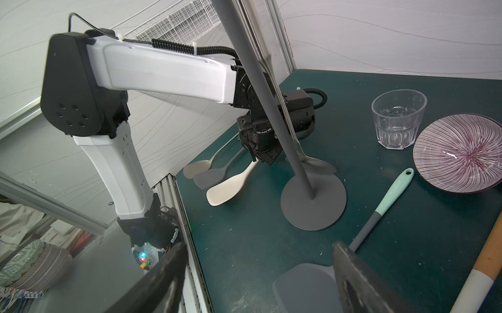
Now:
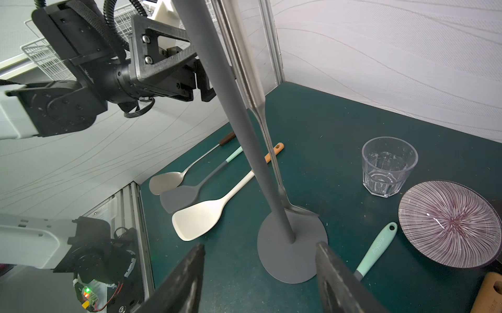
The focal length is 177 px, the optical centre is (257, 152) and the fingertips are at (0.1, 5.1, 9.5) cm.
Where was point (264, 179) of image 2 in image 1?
[279, 127]
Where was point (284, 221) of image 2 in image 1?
[305, 181]
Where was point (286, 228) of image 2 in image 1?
[307, 187]
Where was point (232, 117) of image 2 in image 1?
[246, 64]
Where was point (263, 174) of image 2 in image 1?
[276, 121]
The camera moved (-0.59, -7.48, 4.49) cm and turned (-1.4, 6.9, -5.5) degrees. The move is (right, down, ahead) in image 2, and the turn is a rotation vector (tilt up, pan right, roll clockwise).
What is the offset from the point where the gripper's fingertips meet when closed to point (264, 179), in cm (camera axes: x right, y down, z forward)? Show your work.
Match in image 1: (279, 127)
Lens distortion: small
With the camera's turn undone = (279, 127) rotated by (1.4, -6.9, 5.5) degrees = (260, 124)
Disparity in y = 124 - 179 = -55 px
Pixels from centre = 124 - 152 = -28 px
Depth = (focal length * move down - pixels from centre * move ahead) / disparity = (177 * (-7.48) - (-28) * 4.49) / (-55) = (-1323.96 - (-125.72)) / (-55) = -1198.24 / (-55) = 21.8 cm
Right of the camera ≈ 1.0 cm
Down from the camera ≈ 3.0 cm
Offset = (right, down, depth) - fingertips = (1.0, 3.0, 21.8) - (0.1, 5.1, 9.5) = (0.9, -2.1, 12.3) cm
Is that point where the fingertips would close? no
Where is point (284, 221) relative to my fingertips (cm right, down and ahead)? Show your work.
Match in image 1: (305, 181)
Lens distortion: small, but non-square pixels can throw off triangulation
Depth by eye ≈ 29.3 cm
Right of the camera ≈ 4.6 cm
Down from the camera ≈ 10.6 cm
Offset = (right, down, depth) - fingertips = (4.6, 10.6, 29.3) - (0.1, 5.1, 9.5) = (4.5, 5.5, 19.8) cm
Is that point where the fingertips would close? no
